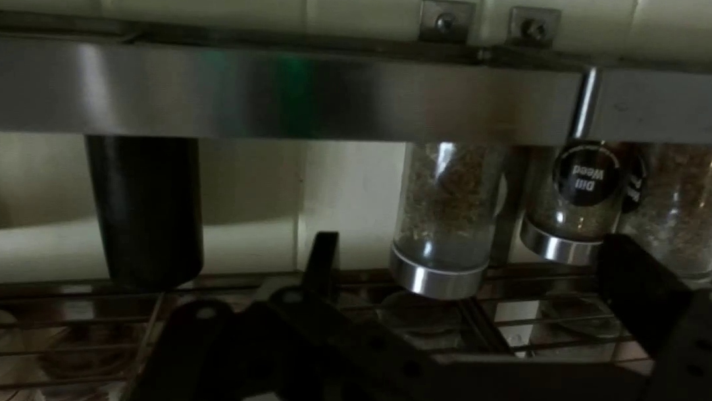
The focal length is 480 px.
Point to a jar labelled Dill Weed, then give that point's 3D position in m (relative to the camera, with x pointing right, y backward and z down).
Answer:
(572,222), at (0.104, -0.228, 0.010)

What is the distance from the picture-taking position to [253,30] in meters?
0.211

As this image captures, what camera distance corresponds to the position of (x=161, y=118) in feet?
0.449

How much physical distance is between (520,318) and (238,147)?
0.559 ft

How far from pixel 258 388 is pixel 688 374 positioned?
0.296ft

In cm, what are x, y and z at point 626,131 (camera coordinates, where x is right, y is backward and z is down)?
(9.5, -16.5, -2.4)

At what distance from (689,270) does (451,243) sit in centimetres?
10.8

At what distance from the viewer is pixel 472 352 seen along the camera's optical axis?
217 millimetres

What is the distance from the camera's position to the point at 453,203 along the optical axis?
190 millimetres

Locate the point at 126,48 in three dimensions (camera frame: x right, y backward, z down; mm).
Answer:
(-61, -130, -40)

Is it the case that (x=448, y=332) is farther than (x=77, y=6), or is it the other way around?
(x=448, y=332)

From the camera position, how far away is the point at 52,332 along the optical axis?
22.2 centimetres

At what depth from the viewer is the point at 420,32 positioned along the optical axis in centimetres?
22.1

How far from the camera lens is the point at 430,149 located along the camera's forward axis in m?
0.188

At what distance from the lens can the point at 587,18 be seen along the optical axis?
0.770 ft

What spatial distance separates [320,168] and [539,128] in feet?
0.377

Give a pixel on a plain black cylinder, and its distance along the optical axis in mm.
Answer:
(147,212), 184 mm

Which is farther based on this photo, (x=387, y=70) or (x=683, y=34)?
(x=683, y=34)

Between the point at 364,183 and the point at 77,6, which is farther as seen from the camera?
the point at 364,183
